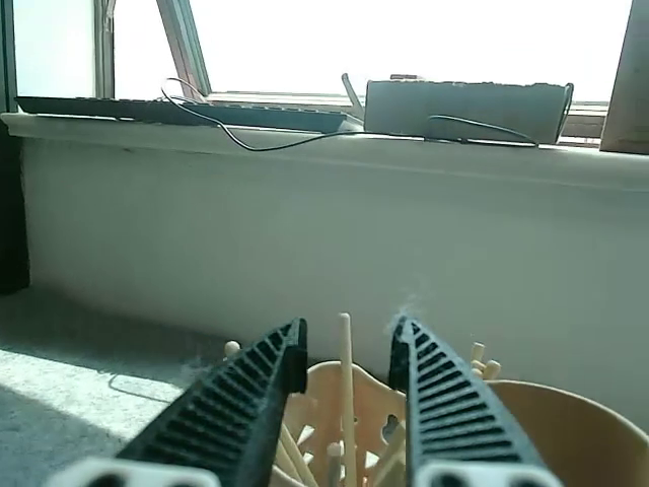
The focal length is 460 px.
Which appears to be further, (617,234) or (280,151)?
(280,151)

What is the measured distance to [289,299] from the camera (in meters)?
0.57

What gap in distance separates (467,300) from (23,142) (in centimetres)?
66.3

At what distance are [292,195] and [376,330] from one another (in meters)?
0.19

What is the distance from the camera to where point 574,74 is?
640 mm

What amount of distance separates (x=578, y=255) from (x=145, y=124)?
1.674 feet

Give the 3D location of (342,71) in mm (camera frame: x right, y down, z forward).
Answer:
(10, -285, 756)

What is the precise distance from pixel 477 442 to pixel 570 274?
41.7 cm

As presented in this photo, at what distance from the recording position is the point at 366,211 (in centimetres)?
51.0

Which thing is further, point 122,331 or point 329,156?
point 122,331

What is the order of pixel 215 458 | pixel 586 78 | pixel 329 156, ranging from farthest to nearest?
pixel 586 78 > pixel 329 156 > pixel 215 458

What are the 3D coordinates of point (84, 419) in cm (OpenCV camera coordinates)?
(-23.1, 16.1, 42.2)

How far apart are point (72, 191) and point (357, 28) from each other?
0.49m

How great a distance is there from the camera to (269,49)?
0.79m

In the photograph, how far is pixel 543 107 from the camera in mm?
412

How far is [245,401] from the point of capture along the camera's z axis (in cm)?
9.5

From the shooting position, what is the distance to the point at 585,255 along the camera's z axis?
1.438 ft

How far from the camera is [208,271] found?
0.60 m

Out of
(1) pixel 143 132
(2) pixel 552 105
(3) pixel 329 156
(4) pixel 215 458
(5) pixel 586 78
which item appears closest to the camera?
(4) pixel 215 458

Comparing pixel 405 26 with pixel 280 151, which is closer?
pixel 280 151

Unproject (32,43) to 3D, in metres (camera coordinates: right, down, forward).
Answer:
(-0.466, -0.308, 0.699)

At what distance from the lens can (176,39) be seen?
813 millimetres

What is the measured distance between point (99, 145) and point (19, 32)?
0.793ft
